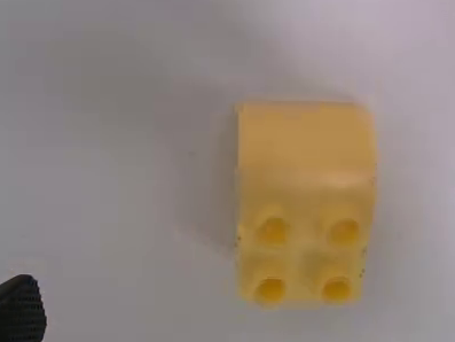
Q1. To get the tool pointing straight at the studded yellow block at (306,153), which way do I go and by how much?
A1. 0.01 metres to the right, 0.03 metres up

